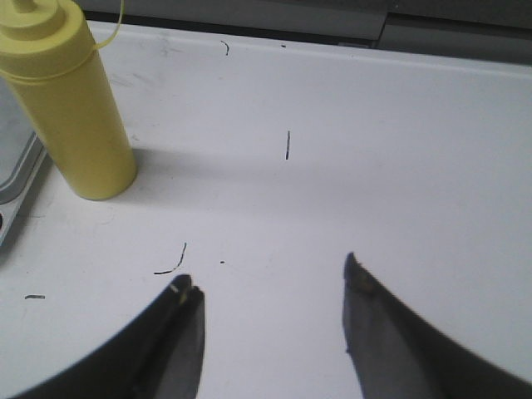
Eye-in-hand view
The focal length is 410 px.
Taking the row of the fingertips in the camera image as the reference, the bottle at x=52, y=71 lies above it.
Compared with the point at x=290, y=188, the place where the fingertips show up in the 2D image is lower.
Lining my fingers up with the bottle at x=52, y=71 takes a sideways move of 13.3 centimetres left.
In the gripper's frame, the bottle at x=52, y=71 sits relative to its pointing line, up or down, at 5.0 centimetres up.
